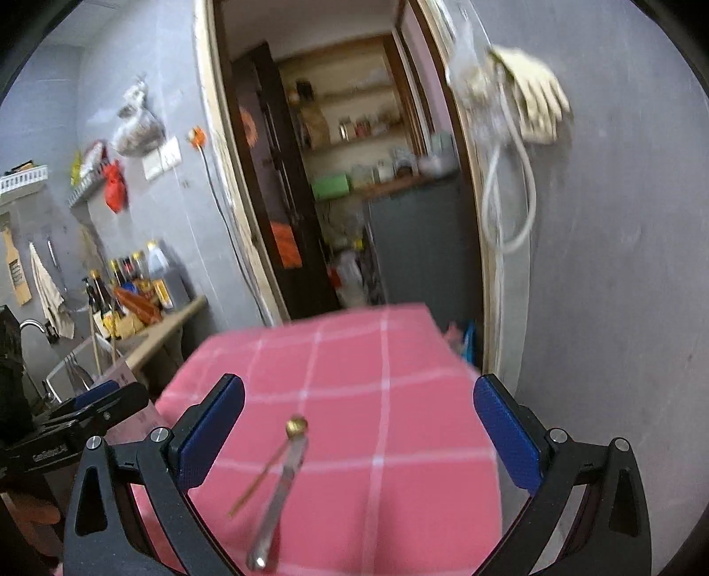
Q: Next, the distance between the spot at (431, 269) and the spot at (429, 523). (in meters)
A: approx 1.083 m
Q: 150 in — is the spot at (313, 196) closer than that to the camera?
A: Yes
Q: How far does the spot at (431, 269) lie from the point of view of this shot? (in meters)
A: Close to 1.153 m.
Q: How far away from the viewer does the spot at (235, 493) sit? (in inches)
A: Approximately 8.3 in.
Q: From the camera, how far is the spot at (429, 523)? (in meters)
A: 0.147 m or so.
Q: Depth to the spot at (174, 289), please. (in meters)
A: It's roughly 0.754 m from the lens.
